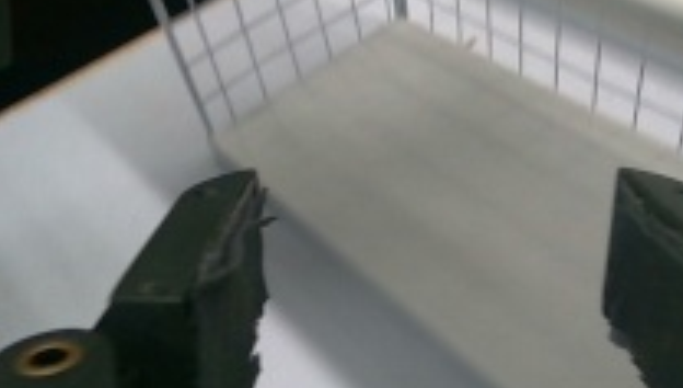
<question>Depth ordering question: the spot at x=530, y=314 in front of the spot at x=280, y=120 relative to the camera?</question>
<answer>yes</answer>
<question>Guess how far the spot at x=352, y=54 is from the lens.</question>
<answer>roughly 44.6 cm</answer>
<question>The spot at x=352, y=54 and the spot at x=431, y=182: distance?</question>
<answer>roughly 12.5 cm</answer>
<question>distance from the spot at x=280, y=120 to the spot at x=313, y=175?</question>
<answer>roughly 5.5 cm</answer>
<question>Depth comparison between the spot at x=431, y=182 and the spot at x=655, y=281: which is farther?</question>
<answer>the spot at x=431, y=182</answer>
